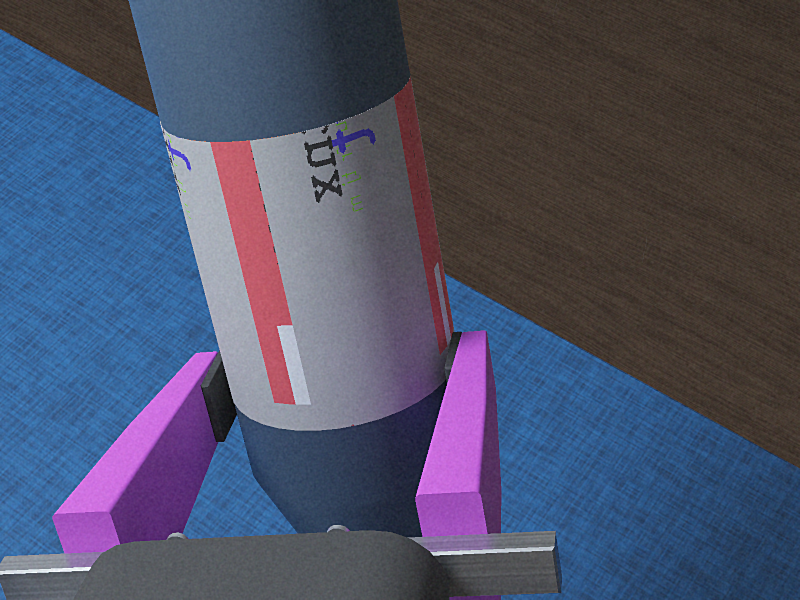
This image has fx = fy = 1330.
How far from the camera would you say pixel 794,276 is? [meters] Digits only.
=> 1.62
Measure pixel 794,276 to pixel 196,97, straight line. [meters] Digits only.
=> 1.43
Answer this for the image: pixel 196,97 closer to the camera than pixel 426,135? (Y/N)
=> Y.
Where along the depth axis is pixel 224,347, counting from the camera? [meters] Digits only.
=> 0.33
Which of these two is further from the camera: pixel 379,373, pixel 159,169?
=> pixel 159,169
